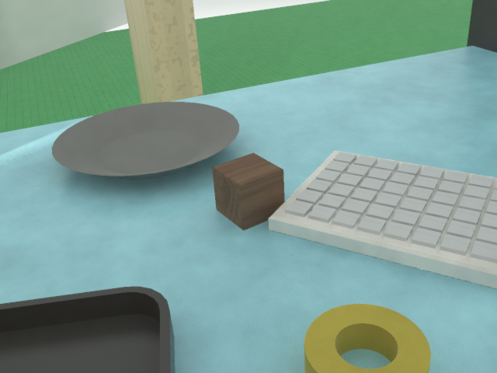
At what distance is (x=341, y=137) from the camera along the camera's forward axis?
558 mm

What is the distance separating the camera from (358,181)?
43.8cm

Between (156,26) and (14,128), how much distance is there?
3.741 ft

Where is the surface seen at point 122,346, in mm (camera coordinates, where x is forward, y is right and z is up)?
(311, -73, -92)

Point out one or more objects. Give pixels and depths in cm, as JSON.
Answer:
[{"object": "cube", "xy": [248, 189], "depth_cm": 40.1}]

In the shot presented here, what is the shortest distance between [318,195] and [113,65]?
3.36 meters

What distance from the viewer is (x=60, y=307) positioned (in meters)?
0.33

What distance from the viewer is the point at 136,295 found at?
0.33 meters

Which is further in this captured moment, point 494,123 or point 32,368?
point 494,123

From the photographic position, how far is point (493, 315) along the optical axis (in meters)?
0.32

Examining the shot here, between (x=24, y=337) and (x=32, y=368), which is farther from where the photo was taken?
(x=24, y=337)

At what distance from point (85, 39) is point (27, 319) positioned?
4346 mm

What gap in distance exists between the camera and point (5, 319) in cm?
32.3

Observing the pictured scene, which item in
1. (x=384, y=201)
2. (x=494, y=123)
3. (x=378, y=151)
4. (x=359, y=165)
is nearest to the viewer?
(x=384, y=201)

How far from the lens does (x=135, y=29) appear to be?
2143mm

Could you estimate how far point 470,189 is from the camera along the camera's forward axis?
415 millimetres

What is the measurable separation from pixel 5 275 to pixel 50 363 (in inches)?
4.28

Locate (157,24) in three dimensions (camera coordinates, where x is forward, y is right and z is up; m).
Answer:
(1.894, -0.322, 0.571)
